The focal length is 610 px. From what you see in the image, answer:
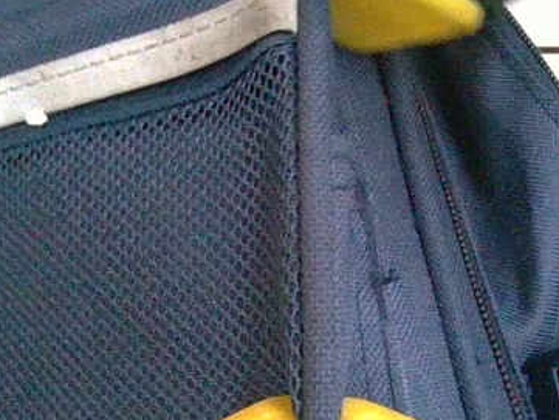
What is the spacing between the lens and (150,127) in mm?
109

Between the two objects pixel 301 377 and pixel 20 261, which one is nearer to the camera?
pixel 301 377

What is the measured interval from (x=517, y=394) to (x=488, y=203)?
0.05 meters

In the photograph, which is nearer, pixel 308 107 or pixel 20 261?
pixel 308 107

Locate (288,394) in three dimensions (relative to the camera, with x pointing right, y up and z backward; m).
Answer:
(0.001, -0.027, -0.089)

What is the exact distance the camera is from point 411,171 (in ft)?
0.52

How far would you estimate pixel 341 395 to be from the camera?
0.08 m

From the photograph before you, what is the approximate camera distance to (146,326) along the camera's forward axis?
10.3cm

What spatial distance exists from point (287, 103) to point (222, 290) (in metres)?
0.03

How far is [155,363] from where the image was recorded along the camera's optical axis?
10.2 cm

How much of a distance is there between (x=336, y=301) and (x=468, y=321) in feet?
0.28

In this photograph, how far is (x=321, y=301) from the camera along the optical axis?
0.08m

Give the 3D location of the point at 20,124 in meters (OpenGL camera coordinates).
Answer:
(-0.050, 0.016, -0.120)

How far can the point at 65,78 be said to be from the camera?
114 mm

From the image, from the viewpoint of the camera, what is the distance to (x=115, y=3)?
111 mm

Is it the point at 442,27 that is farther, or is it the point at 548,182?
the point at 548,182

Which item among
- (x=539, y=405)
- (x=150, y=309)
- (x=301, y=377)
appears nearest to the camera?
(x=301, y=377)

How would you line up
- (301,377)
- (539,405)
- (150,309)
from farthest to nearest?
(539,405) → (150,309) → (301,377)

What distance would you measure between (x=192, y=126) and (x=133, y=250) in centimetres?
2.3

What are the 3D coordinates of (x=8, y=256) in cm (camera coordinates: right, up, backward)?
(-5.1, -0.9, -11.7)

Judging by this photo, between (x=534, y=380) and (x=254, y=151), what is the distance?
0.10 m

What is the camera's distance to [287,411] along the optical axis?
8.5cm
